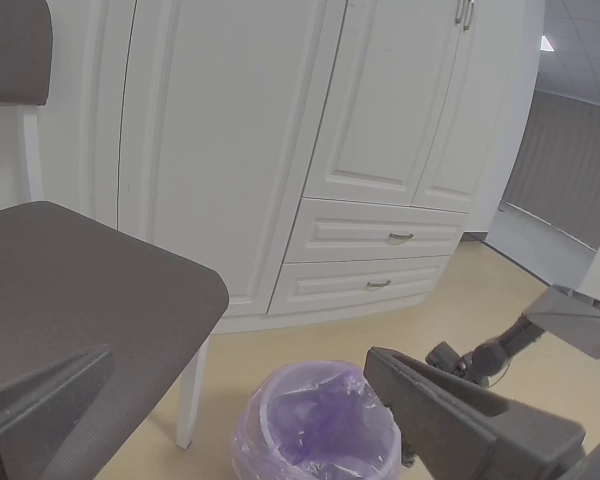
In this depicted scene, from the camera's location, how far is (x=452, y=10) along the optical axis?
1.942 ft

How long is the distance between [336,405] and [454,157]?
31.54 inches

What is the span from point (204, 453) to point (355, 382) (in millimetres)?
335

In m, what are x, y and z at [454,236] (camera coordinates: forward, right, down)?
(1.093, 0.627, -0.005)

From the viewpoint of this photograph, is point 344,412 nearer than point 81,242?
No

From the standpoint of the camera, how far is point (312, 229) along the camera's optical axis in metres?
0.719

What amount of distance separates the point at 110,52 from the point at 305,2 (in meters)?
0.378

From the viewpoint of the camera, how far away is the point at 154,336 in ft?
0.678

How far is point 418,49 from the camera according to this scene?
603mm

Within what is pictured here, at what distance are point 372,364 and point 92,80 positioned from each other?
0.535 meters

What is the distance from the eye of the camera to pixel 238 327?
2.625 ft

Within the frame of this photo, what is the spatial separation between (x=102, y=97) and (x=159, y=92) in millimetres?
101

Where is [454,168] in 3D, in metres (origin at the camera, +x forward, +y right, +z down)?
(0.885, 0.525, -0.226)

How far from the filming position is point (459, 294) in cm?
144.7

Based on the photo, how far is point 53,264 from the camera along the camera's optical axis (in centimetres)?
22.3

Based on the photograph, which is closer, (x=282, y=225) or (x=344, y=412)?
(x=344, y=412)

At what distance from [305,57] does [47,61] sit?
46.5 cm

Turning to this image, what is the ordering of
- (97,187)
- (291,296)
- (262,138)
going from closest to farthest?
(97,187), (262,138), (291,296)

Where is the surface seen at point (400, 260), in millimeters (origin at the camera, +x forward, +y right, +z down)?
(975, 349, 72)

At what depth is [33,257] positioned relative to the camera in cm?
21.6

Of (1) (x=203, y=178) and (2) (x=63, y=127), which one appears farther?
(1) (x=203, y=178)

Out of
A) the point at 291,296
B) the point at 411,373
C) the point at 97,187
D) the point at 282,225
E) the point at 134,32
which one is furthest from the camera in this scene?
the point at 291,296

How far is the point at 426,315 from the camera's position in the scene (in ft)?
3.910
